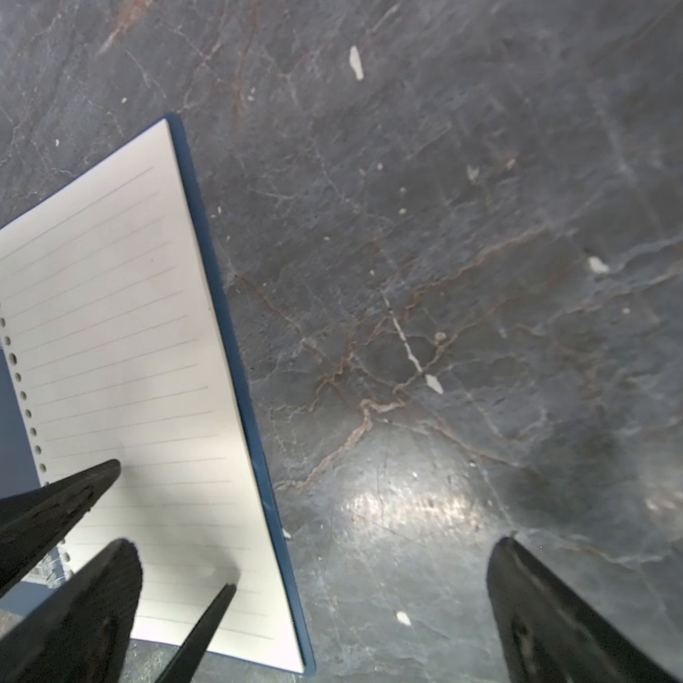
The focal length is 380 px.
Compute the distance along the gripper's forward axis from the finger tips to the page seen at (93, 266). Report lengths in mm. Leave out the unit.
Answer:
106
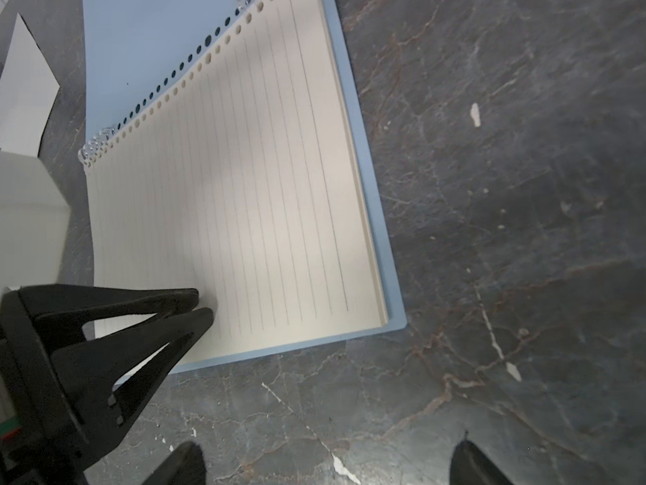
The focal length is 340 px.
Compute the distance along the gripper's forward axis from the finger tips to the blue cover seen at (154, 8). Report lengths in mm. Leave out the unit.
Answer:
255
